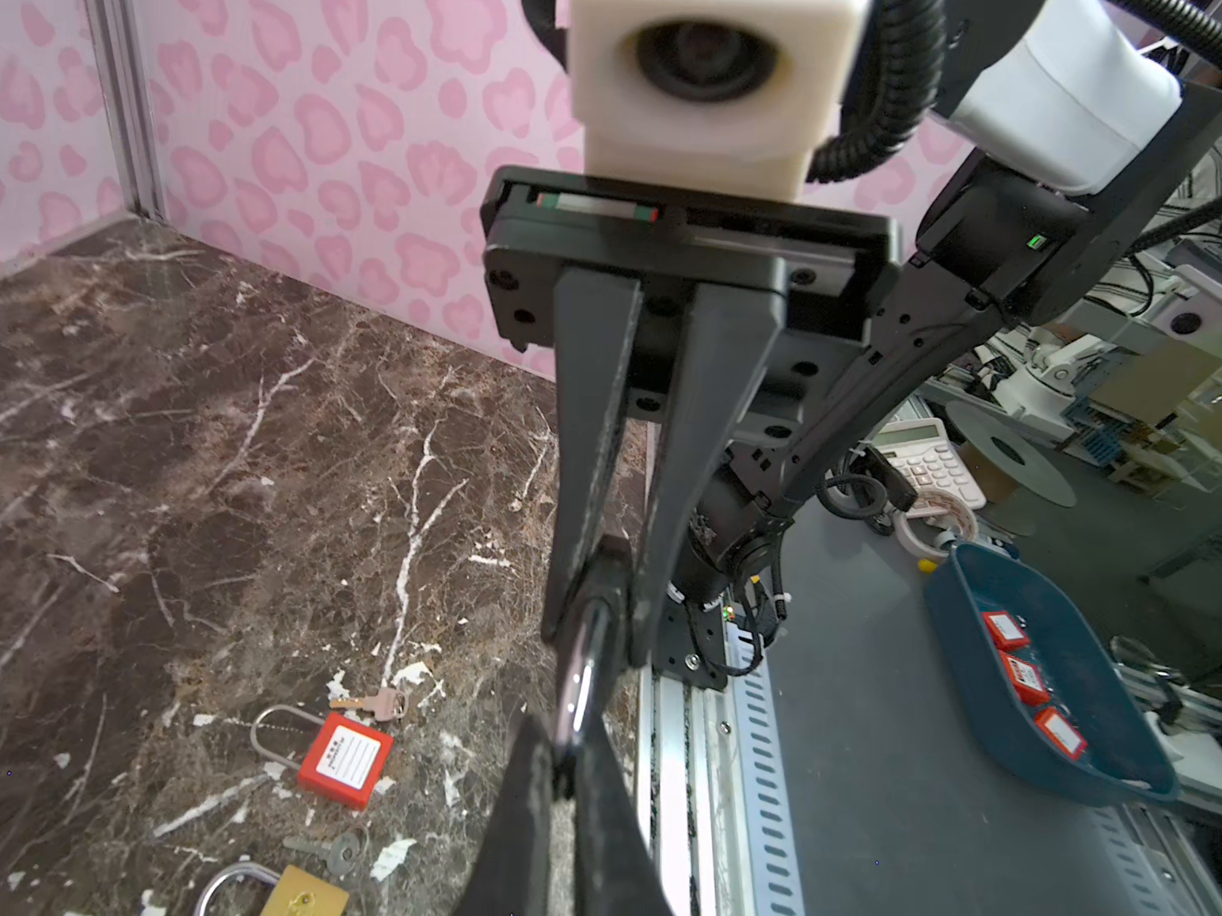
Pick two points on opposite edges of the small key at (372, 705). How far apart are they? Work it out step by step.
Actual size ≈ 4.8 cm
Edge pixels: (334, 709), (406, 702)
Size in pixels = √((406 - 334)² + (709 - 702)²) = 72 px
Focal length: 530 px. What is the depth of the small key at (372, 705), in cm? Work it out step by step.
Depth = focal length × actual size / size in pixels = 530 × 4.8 / 72 = 35.3 cm
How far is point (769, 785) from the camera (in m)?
0.431
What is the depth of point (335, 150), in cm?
66.1
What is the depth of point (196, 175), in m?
0.702
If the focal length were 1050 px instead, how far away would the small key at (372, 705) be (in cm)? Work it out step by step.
Depth = focal length × actual size / size in pixels = 1050 × 4.8 / 72 = 70.0 cm
